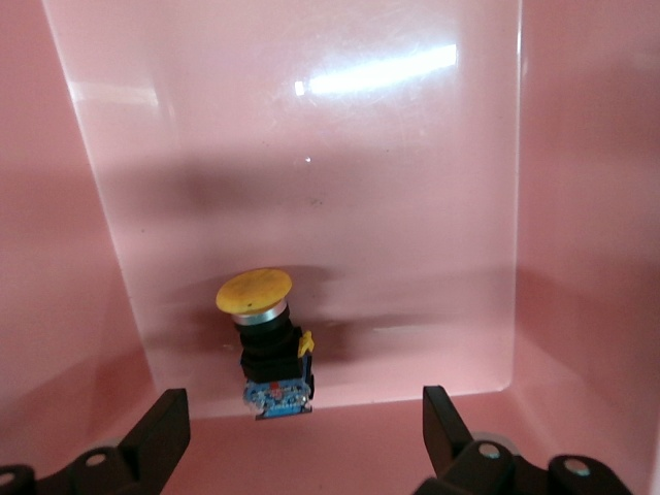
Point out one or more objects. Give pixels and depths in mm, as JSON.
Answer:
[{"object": "button", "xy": [266, 341], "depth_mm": 216}, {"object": "tray wall", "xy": [578, 205], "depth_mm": 156}]

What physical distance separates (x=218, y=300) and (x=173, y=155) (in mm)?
80

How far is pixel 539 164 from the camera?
0.18 meters

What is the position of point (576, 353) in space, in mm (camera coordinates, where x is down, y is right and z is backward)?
(44, 104, -168)

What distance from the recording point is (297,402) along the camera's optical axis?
0.734ft

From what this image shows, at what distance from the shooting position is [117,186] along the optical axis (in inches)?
8.49

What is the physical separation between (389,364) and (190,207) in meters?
0.15

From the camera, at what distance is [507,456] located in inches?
3.99

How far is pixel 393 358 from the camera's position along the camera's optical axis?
0.25 meters

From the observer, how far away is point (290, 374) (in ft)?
0.72

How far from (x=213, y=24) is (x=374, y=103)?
0.09 metres

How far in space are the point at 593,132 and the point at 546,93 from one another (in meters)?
0.04

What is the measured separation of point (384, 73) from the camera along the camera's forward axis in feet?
0.64

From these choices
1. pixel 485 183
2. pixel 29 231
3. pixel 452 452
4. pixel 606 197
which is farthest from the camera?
pixel 485 183

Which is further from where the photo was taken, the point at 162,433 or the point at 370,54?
the point at 370,54

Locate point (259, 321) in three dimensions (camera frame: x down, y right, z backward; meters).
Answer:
(0.037, -0.038, -0.208)

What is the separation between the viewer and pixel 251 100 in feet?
0.66

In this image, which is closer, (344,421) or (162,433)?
(162,433)
